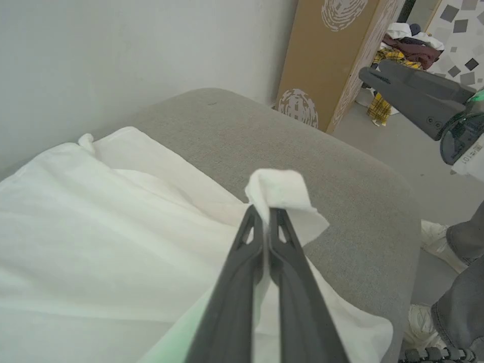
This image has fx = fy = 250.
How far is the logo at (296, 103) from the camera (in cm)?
113.8
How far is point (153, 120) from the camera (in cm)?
37.0
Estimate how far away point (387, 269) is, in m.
0.28
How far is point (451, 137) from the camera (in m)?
0.18
